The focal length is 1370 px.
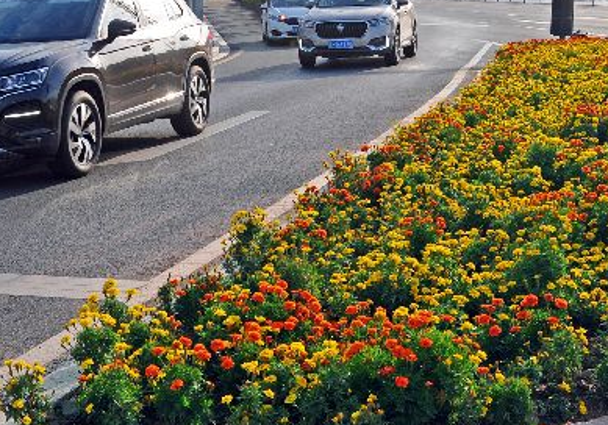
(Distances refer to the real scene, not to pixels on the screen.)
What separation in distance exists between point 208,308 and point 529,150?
3.97m

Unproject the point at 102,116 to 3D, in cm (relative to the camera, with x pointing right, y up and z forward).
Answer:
(-174, 83, 1179)

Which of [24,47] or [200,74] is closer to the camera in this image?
[24,47]

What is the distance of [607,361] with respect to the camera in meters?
4.50

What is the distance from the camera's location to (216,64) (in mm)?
27272

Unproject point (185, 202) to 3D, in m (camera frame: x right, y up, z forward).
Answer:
(-0.85, 0.07, 9.81)

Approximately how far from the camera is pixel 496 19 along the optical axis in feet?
169

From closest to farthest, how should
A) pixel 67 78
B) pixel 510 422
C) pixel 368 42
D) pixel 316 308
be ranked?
pixel 510 422 → pixel 316 308 → pixel 67 78 → pixel 368 42

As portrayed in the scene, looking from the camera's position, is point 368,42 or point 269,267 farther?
point 368,42

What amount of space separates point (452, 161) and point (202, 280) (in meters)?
3.04

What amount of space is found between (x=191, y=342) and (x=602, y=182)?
353 centimetres

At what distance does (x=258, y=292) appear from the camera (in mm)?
4994

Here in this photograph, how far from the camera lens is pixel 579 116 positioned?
33.7ft

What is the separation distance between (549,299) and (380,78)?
16731mm

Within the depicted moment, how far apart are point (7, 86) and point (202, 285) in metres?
5.76

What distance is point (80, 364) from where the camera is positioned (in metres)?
4.41

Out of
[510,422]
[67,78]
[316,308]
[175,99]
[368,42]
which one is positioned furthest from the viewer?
[368,42]

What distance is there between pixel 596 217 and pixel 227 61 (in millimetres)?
22060

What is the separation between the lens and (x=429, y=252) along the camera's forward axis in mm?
5695

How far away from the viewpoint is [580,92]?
40.6 ft

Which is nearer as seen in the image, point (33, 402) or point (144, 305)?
point (33, 402)

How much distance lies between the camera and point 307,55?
2467 cm

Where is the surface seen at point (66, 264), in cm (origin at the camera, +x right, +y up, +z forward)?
(-134, -30, 772)
